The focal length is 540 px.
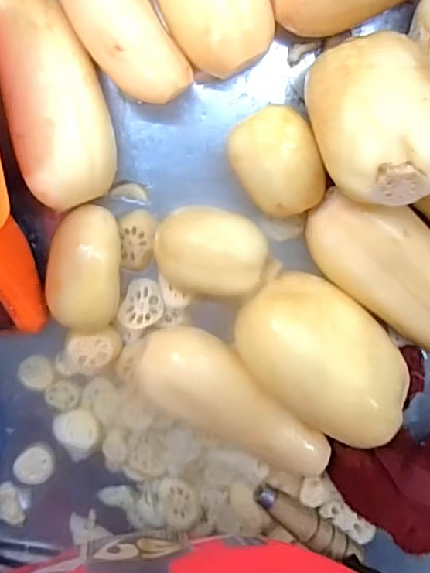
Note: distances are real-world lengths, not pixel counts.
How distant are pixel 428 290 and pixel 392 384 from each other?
0.07 metres

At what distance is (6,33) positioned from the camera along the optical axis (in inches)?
13.15

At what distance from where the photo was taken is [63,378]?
1.470 ft

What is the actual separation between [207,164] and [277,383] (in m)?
0.17

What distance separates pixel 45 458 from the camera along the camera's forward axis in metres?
0.47

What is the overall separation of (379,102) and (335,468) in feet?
0.91

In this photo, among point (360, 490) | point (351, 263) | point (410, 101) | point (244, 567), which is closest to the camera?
point (244, 567)

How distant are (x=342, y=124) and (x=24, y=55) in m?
0.21

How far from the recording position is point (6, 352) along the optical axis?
1.442 ft

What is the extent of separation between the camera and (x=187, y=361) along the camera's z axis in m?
0.39

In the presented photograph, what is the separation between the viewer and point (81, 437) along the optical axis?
450mm

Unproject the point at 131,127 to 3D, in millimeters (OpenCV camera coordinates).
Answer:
(-66, -126, 407)

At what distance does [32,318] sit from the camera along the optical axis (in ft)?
1.31

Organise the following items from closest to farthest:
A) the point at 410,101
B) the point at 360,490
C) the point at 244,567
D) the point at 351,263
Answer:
the point at 244,567
the point at 410,101
the point at 351,263
the point at 360,490

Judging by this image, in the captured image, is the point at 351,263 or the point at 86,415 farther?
the point at 86,415

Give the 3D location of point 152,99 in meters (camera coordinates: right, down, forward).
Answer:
(-0.042, -0.126, 0.347)

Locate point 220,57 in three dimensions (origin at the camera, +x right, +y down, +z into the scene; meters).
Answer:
(0.003, -0.156, 0.352)

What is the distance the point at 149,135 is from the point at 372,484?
1.041 feet

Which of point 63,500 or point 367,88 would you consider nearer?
point 367,88

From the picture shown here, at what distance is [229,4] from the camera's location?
33.3 centimetres

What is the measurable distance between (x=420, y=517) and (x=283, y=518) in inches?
4.09

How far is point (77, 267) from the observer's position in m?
0.38
